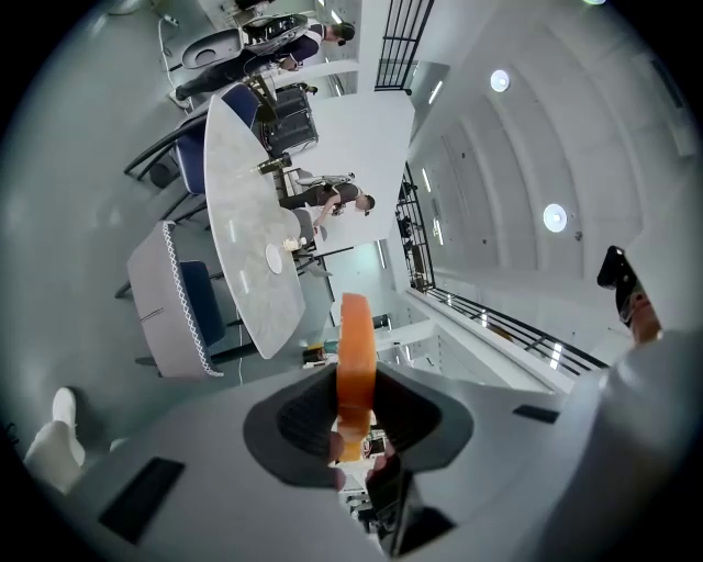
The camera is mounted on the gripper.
Comparing the point at column 385, row 370 and the point at column 442, row 310, the smaller distance from the camera belongs to the point at column 385, row 370.
When the point at column 285, row 323 and the point at column 237, row 175 are compared by camera distance, the farther is the point at column 285, row 323.
Between the point at column 243, row 281 and the point at column 405, row 377, the distance is 61cm.
The camera's distance to the point at column 405, row 377 comes out to 8cm.
